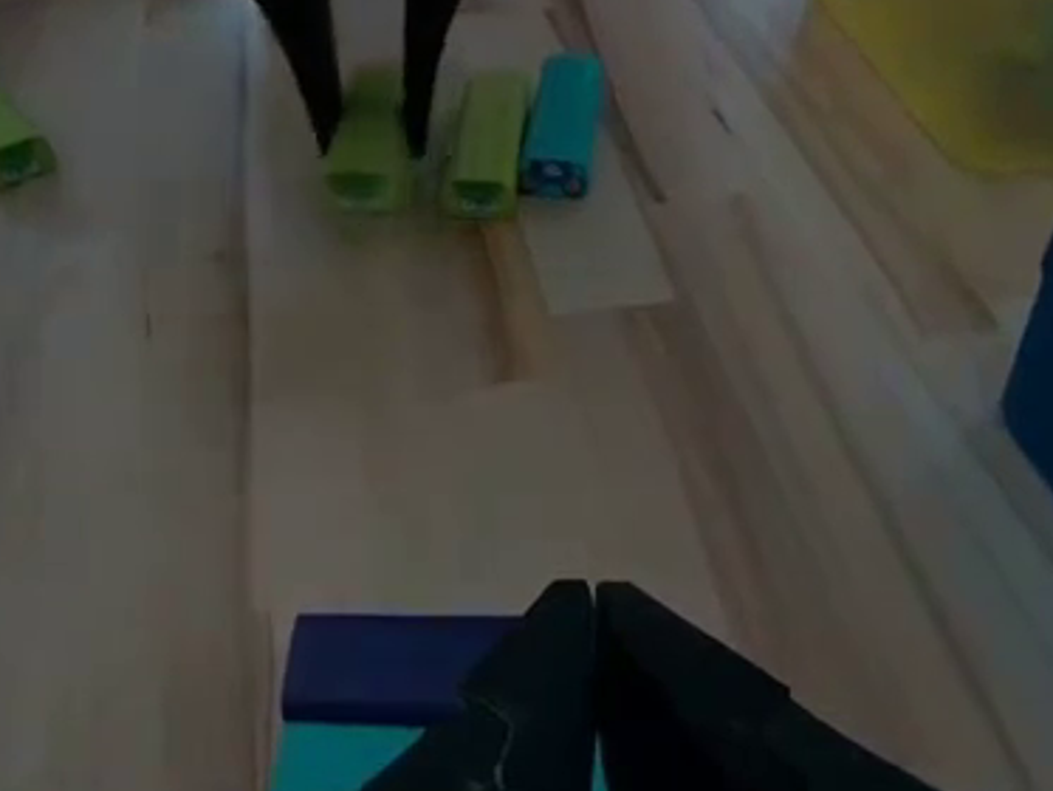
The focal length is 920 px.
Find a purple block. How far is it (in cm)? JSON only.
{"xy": [374, 670], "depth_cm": 19.7}
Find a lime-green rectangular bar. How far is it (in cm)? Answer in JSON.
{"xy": [4, 148], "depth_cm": 32.5}
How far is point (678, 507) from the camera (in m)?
0.242
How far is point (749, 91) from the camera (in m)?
0.374
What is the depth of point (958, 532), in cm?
23.6
